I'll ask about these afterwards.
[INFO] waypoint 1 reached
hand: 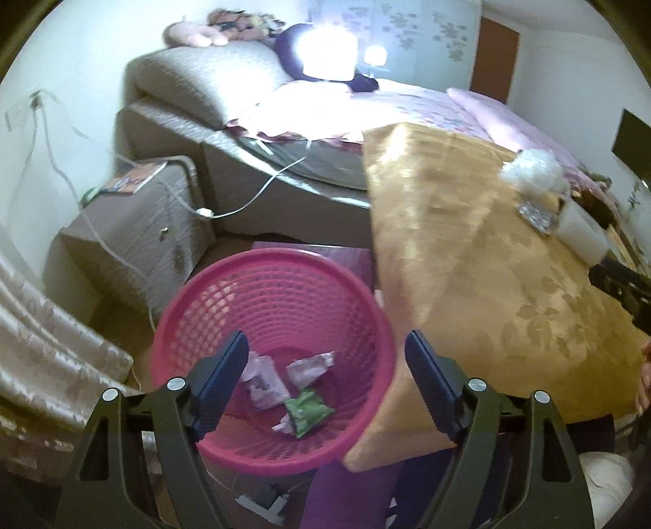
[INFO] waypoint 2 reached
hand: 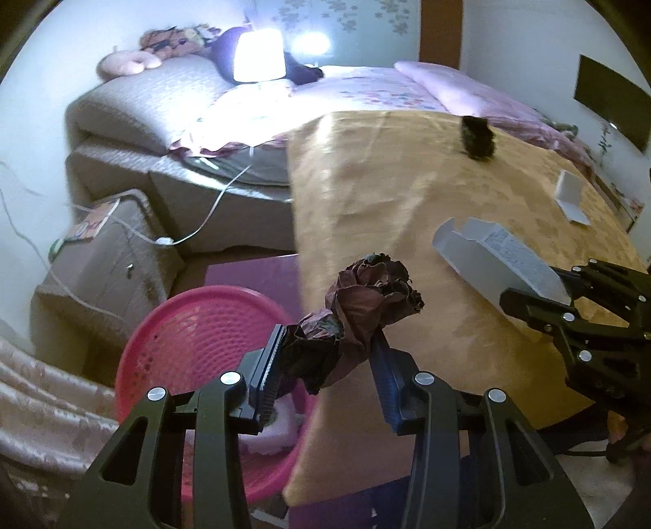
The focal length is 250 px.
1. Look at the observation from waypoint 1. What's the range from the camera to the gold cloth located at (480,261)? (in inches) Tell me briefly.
Close to 6.9 inches.
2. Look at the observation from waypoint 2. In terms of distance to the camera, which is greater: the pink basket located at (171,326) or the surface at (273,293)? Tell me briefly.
The surface at (273,293) is more distant.
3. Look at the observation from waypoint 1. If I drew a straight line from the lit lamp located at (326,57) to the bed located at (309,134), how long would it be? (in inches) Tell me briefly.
The distance is about 11.3 inches.
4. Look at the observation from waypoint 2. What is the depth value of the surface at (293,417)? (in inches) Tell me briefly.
Approximately 9.8 inches.
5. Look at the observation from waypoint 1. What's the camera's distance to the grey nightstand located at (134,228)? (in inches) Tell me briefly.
The depth is 21.9 inches.
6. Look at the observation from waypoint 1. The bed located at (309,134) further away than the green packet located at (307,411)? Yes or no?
yes
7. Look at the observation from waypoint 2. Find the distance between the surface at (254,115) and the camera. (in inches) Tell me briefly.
Roughly 31.7 inches.
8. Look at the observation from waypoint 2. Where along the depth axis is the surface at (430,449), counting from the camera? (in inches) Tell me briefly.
Somewhere near 1.9 inches.
